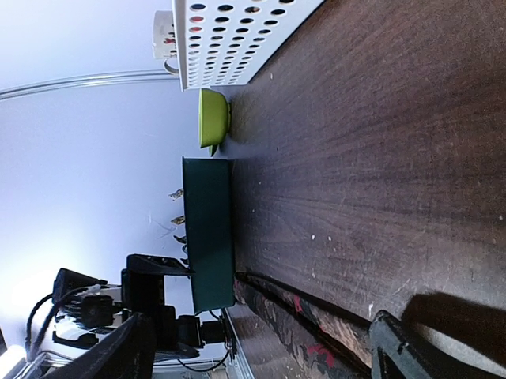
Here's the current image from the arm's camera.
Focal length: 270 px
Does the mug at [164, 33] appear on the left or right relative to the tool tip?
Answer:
Left.
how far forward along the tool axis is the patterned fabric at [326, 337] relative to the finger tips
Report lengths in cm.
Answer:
3.4 centimeters.
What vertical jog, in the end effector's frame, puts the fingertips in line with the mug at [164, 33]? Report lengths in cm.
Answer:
Up: 17.1 centimeters.
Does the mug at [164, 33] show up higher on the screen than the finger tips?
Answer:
Yes.
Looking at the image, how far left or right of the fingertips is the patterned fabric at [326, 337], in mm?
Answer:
Right: 41 millimeters.
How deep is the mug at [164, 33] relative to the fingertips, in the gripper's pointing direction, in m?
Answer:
0.384 meters.
